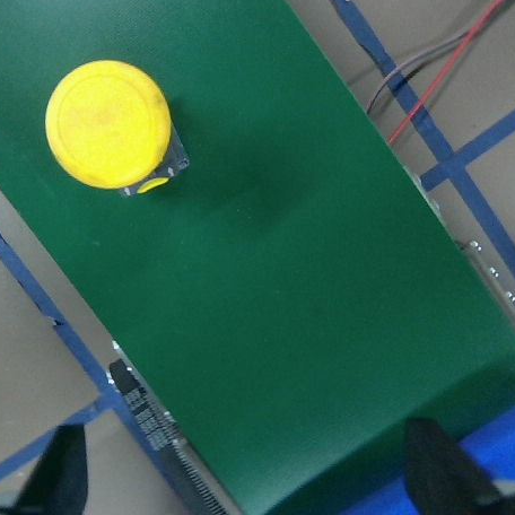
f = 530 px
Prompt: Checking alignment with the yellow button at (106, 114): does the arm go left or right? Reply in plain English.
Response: From what I can see, left.

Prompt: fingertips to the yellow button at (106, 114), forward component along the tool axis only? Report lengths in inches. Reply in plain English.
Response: Roughly 0.4 inches.

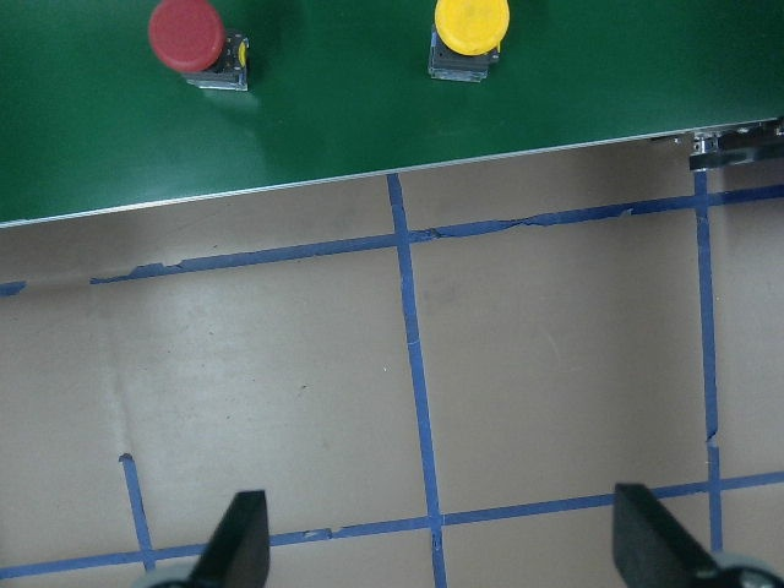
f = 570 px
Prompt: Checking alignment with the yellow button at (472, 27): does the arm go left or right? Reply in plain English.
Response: From what I can see, right.

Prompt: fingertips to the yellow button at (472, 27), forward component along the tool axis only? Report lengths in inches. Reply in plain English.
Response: Roughly 7.3 inches.

